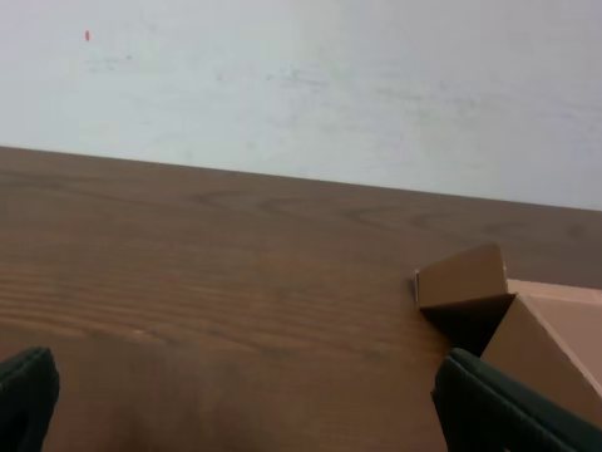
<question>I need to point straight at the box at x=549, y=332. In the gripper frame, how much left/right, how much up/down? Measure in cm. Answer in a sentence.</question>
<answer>To line the gripper up with the box at x=549, y=332 in its own frame, it should move 16.9 cm to the right and 7.7 cm down.</answer>
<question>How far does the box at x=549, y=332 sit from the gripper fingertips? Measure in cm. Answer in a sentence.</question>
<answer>The gap from the gripper tips to the box at x=549, y=332 is around 21.2 cm.</answer>
